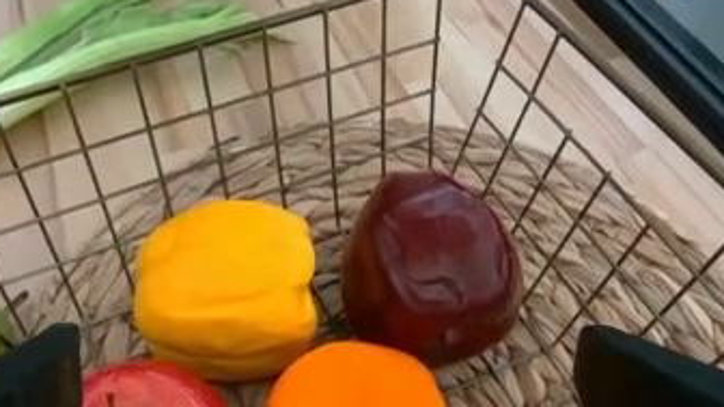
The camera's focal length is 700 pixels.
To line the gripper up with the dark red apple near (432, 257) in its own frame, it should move 53 mm to the right and 54 mm down.
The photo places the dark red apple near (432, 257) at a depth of 284 mm.
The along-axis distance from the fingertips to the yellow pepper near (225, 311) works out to 156 mm.
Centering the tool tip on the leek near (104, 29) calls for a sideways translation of 123 mm to the left.
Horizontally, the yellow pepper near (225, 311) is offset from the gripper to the left.
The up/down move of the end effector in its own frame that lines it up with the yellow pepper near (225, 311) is 73 mm down.
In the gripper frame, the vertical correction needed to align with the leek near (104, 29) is 19 mm up.
